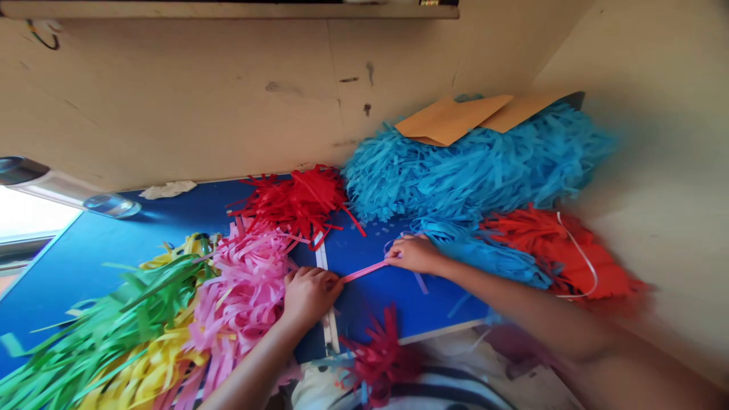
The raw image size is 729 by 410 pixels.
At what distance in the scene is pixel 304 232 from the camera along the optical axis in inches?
17.17

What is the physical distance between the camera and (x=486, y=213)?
0.435m

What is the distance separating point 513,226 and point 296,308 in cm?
49.1

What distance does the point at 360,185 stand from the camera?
1.515 feet

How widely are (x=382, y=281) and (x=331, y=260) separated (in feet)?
0.404

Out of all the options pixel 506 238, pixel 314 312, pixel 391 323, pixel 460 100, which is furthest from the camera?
pixel 460 100

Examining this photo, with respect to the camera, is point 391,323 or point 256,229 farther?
point 256,229

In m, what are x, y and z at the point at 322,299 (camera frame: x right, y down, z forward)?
(-0.077, 0.207, 0.294)

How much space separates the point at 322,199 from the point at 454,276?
34.9cm

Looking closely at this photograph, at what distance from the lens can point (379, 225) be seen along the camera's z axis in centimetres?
44.9

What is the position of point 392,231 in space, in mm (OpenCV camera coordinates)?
(58, 88, 441)

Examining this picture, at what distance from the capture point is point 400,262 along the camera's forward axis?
34.4 centimetres

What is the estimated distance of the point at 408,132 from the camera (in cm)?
40.3

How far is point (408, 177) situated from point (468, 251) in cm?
25.7

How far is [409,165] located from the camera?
0.410 meters

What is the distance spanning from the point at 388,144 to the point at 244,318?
507 millimetres

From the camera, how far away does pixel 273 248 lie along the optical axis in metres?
0.367

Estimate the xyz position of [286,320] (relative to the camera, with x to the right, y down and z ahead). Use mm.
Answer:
(-126, 235, 273)

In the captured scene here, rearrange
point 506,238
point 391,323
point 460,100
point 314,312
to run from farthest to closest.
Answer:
point 460,100
point 506,238
point 391,323
point 314,312

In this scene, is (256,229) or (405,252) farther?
(256,229)

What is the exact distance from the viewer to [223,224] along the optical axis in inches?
18.02

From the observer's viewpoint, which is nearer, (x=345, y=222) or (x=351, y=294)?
(x=351, y=294)

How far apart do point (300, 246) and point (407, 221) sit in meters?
0.270
